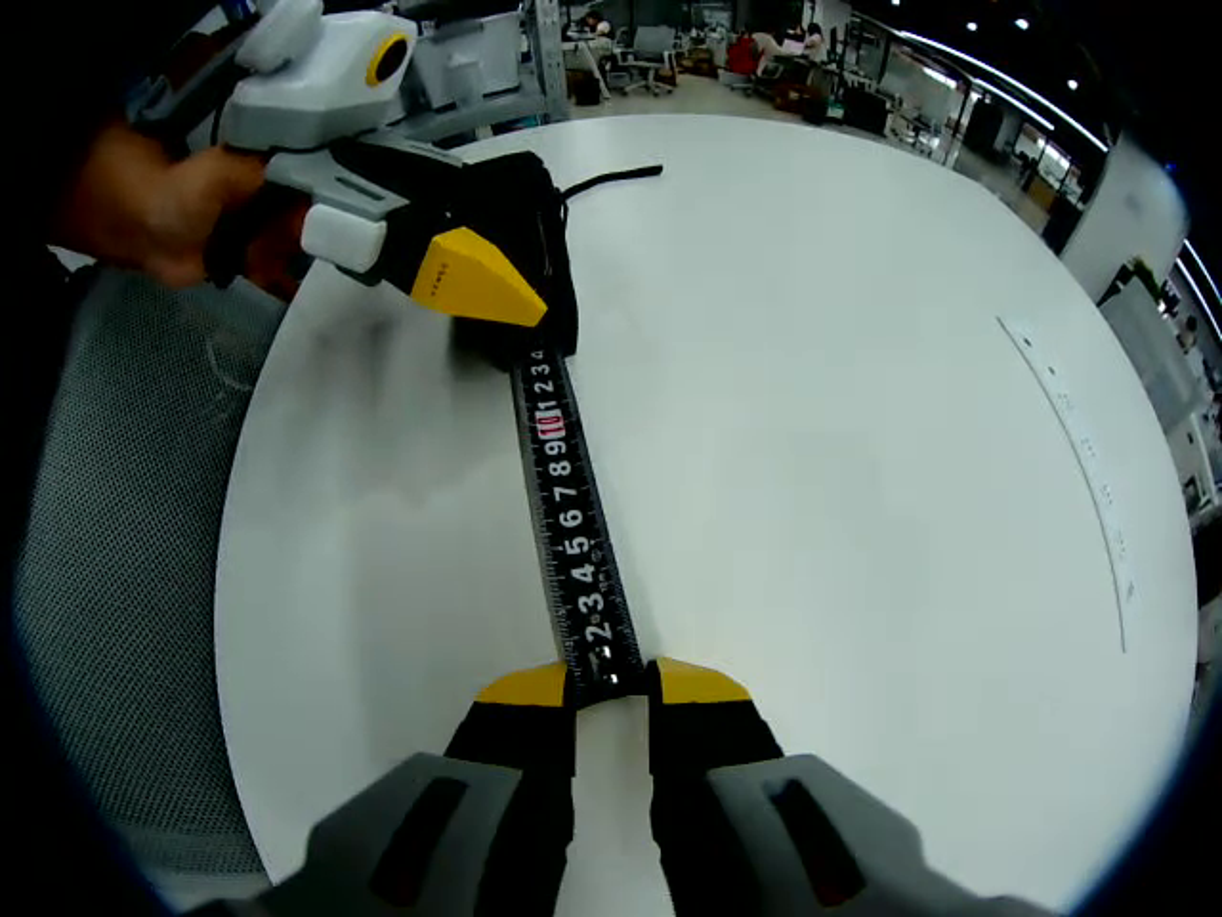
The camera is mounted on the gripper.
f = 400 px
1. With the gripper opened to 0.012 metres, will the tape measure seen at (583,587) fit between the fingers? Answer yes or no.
no
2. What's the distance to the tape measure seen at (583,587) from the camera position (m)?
0.120 metres
